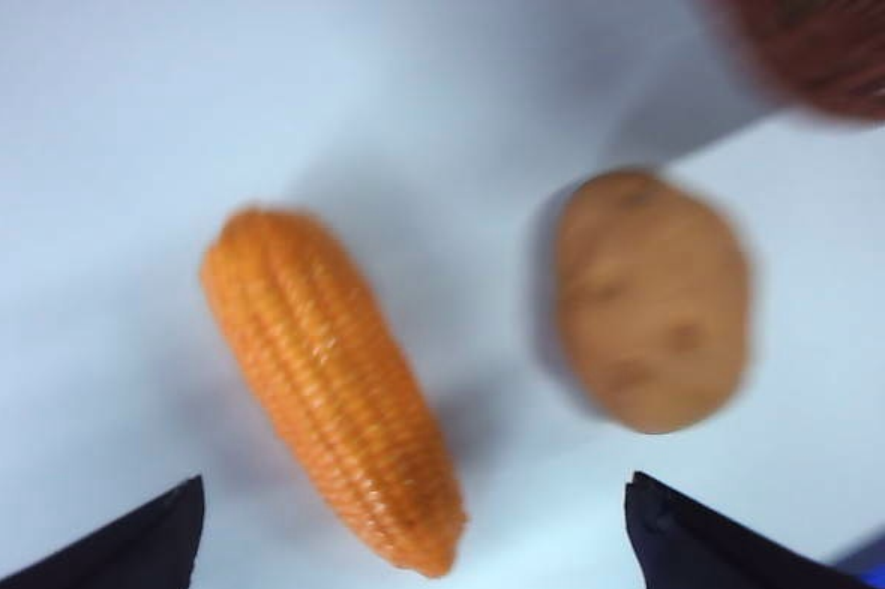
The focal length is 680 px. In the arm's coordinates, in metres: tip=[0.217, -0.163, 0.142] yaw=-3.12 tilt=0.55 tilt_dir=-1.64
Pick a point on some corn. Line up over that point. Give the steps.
Corn: at (296, 310)
Where the gripper would land: (402, 496)
Gap right in the picture ≈ -0.033 m
Gap up in the picture ≈ 0.057 m
Picture right, in the arm's axes = (cos(yaw), sin(yaw)) = (cos(-3.12), sin(-3.12)) = (-1.000, -0.022)
Picture up, in the arm's axes = (-sin(yaw), cos(yaw)) = (0.022, -1.000)
Move = gap right × picture right + gap up × picture up = -0.033 × (-1.000, -0.022) + 0.057 × (0.022, -1.000) = (0.034, -0.056) m
Target = tip + move = (0.217, -0.163) + (0.034, -0.056) = (0.251, -0.219) m
Length of the move = √(0.034² + (-0.056)²) = 0.066 m
Already lined up (within 0.02 m)? 0.066 ≥ 0.02, so no
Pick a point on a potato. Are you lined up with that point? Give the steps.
Potato: at (653, 269)
Where the gripper would land: (402, 496)
Gap right in the picture ≈ 0.081 m
Gap up in the picture ≈ 0.071 m
Picture right, in the arm's axes = (cos(yaw), sin(yaw)) = (cos(-3.12), sin(-3.12)) = (-1.000, -0.022)
Picture up, in the arm's axes = (-sin(yaw), cos(yaw)) = (0.022, -1.000)
Move = gap right × picture right + gap up × picture up = 0.081 × (-1.000, -0.022) + 0.071 × (0.022, -1.000) = (-0.079, -0.073) m
Target = tip + move = (0.217, -0.163) + (-0.079, -0.073) = (0.138, -0.236) m
Length of the move = √((-0.079)² + (-0.073)²) = 0.108 m
Lined up (within 0.02 m)? 0.108 ≥ 0.02, so no
